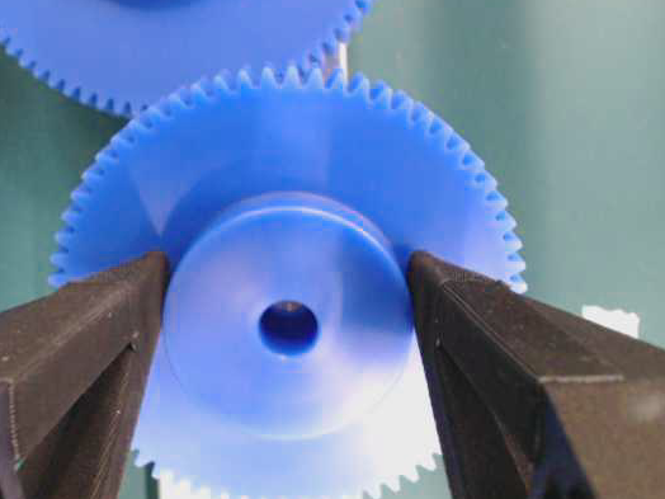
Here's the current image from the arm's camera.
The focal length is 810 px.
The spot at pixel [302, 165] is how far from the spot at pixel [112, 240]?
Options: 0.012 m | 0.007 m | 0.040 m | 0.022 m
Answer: 0.040 m
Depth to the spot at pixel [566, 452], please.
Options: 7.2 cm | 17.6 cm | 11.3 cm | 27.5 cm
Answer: 7.2 cm
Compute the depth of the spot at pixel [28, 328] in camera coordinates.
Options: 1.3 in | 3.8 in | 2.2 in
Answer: 3.8 in
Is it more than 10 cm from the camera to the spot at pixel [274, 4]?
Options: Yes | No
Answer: Yes
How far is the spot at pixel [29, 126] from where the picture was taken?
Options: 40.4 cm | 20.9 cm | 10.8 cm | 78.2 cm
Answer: 20.9 cm
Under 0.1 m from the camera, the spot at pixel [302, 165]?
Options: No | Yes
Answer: No
